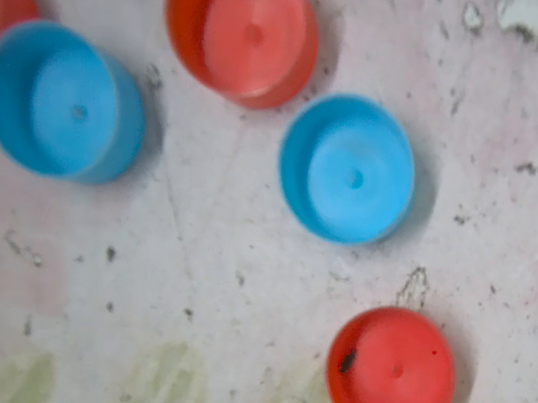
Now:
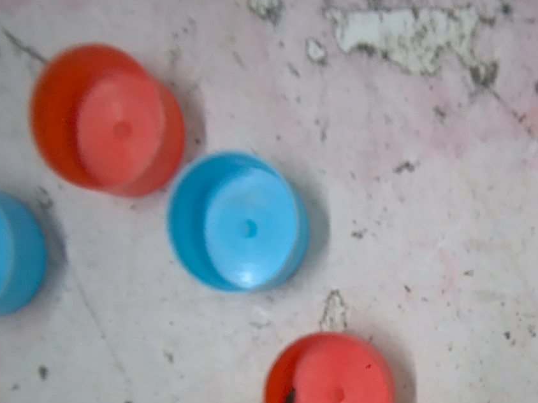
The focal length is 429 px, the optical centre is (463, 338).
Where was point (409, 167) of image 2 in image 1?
[530, 170]
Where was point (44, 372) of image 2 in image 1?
[112, 253]
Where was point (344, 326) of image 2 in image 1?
[420, 305]
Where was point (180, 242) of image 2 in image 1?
[285, 170]
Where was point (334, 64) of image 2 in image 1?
[486, 38]
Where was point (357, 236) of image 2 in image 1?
[459, 221]
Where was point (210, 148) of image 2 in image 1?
[337, 83]
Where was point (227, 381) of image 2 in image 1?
[291, 321]
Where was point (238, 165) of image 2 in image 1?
[363, 112]
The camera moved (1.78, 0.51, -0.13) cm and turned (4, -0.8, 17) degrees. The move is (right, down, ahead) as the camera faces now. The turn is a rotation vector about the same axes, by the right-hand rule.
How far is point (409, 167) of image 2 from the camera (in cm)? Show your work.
In image 1: (530, 170)
Lens distortion: small, but non-square pixels can throw off triangulation
Estimated depth ≈ 9.3 cm
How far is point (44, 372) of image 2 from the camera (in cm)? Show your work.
In image 1: (112, 253)
Lens distortion: small, but non-square pixels can throw off triangulation
Estimated depth ≈ 9.5 cm
